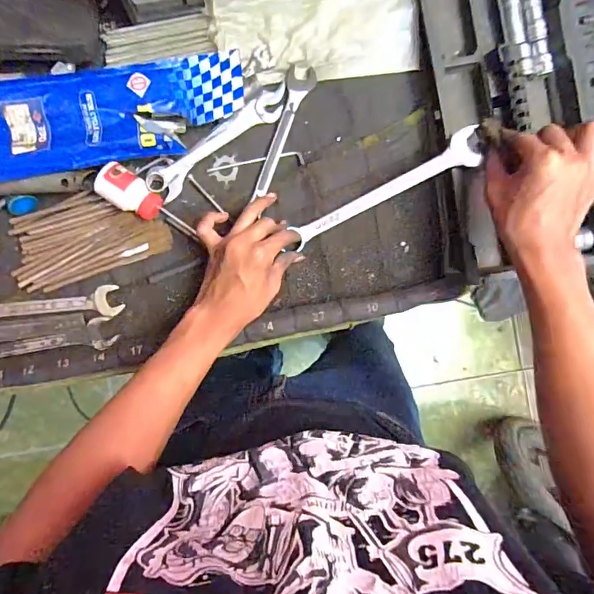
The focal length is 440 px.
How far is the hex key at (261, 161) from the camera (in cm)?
51.8
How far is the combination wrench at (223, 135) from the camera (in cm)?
50.9
